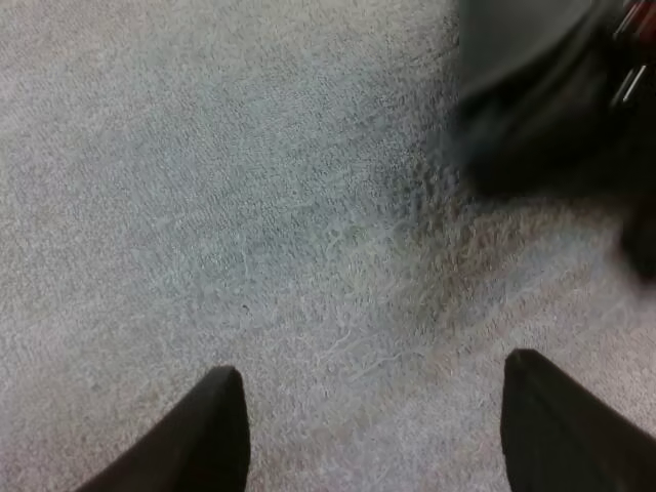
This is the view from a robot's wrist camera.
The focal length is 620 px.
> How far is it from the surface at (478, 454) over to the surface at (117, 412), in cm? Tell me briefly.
Approximately 17.2 centimeters.
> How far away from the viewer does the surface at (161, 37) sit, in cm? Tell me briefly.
Looks like 36.5 centimeters.
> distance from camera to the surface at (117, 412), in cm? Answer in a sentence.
It's roughly 29.7 centimeters from the lens.
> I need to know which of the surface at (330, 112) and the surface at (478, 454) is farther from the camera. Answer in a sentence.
The surface at (330, 112), it's more distant.
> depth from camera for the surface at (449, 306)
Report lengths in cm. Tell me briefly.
32.4 centimeters.
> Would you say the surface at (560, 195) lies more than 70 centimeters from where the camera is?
no
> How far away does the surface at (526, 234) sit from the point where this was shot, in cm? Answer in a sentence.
It's about 34.0 centimeters away.
